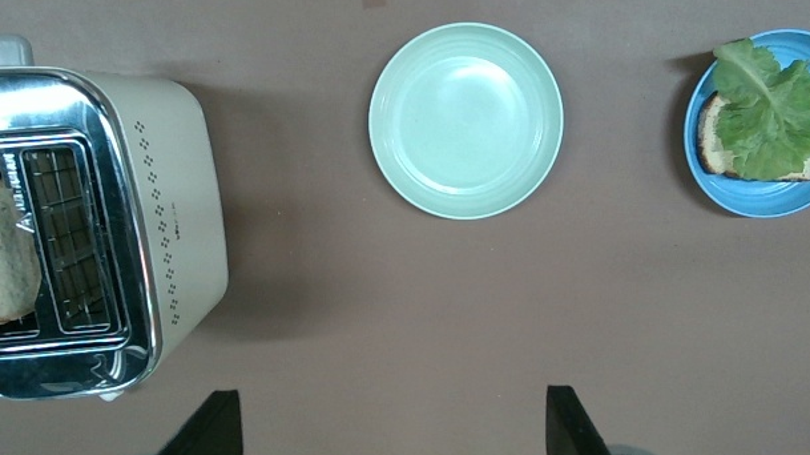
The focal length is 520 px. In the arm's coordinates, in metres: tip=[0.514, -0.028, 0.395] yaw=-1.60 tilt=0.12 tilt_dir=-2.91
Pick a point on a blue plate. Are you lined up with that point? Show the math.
Blue plate: at (466, 108)
Spot straight below the gripper: (408, 187)
Offset right in the picture ≈ 0.063 m
Offset up in the picture ≈ 0.081 m
Picture right, in the arm's axes = (cos(yaw), sin(yaw)) = (cos(-1.60), sin(-1.60)) = (-0.029, -1.000)
Picture up, in the arm's axes = (-sin(yaw), cos(yaw)) = (1.000, -0.029)
Move = offset right × picture right + offset up × picture up = 0.063 × (-0.029, -1.000) + 0.081 × (1.000, -0.029) = (0.079, -0.065) m
Target = tip + move = (0.514, -0.028) + (0.079, -0.065) = (0.593, -0.093) m
Distance to move = √(0.079² + (-0.065)²) = 0.102 m
Lined up (within 0.02 m)? 0.102 ≥ 0.02, so no
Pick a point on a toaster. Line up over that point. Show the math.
Toaster: at (108, 170)
Spot straight below the gripper: (408, 187)
Offset right in the picture ≈ -0.210 m
Offset up in the picture ≈ 0.046 m
Picture right, in the arm's axes = (cos(yaw), sin(yaw)) = (cos(-1.60), sin(-1.60)) = (-0.029, -1.000)
Picture up, in the arm's axes = (-sin(yaw), cos(yaw)) = (1.000, -0.029)
Move = offset right × picture right + offset up × picture up = -0.210 × (-0.029, -1.000) + 0.046 × (1.000, -0.029) = (0.052, 0.209) m
Target = tip + move = (0.514, -0.028) + (0.052, 0.209) = (0.566, 0.181) m
Distance to move = √(0.052² + 0.209²) = 0.215 m
Lined up before moving (within 0.02 m)? 0.215 ≥ 0.02, so no
